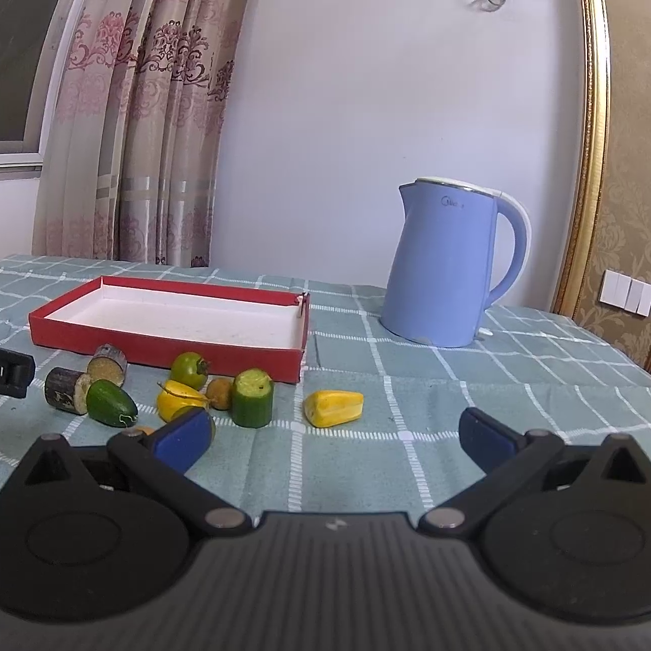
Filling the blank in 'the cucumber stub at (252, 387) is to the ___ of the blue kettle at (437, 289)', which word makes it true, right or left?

left

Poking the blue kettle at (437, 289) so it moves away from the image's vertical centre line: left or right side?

left

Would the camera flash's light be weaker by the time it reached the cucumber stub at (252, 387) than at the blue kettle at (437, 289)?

no

